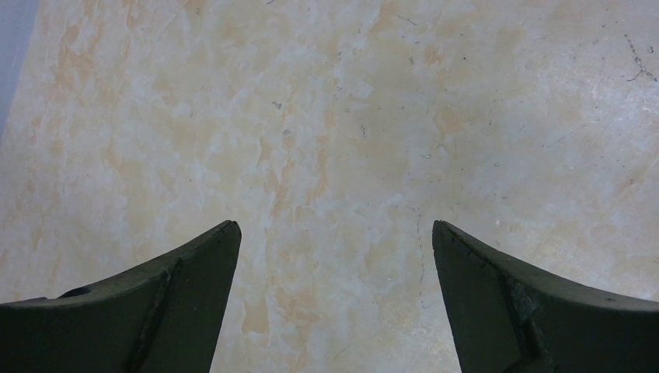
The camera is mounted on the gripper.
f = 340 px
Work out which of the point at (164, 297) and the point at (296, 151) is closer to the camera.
The point at (164, 297).
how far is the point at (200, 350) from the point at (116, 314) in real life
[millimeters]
50 millimetres.
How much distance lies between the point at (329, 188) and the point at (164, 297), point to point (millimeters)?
192 millimetres.
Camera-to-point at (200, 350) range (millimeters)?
108 millimetres.
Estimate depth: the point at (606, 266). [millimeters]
201 millimetres.
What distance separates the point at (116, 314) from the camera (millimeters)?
67 millimetres.
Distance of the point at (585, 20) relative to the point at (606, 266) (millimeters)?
151 millimetres.
